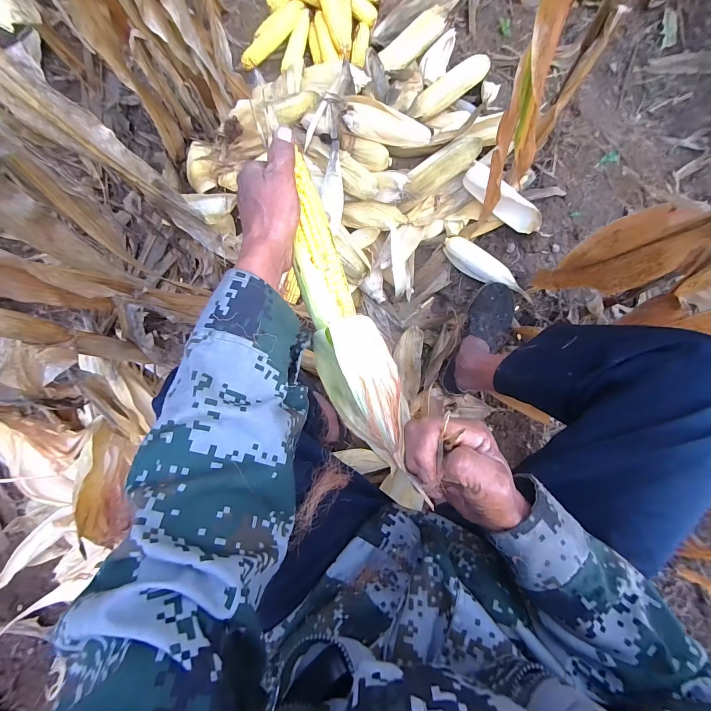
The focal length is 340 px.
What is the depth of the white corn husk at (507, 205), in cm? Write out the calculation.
Endpoints: (466, 172), (538, 230)
Real size ≈ 21.4 cm
Size in pixels = √((538 − 466)² + (230 − 172)²) = 92 px
Depth = focal length × real size / size in pixels = 340 × 21.4 / 92 = 79.1 cm
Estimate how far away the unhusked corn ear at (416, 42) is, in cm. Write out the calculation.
Endpoints: (384, 69), (445, 12)
Real size ≈ 22.4 cm
Size in pixels = √((445 − 384)² + (69 − 12)²) = 83 px
Depth = focal length × real size / size in pixels = 340 × 22.4 / 83 = 91.8 cm
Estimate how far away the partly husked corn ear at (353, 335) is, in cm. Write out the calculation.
Endpoints: (296, 148), (430, 506)
Real size ≈ 40.4 cm
Size in pixels = √((430 − 296)² + (506 − 148)²) = 382 px
Depth = focal length × real size / size in pixels = 340 × 40.4 / 382 = 36.0 cm
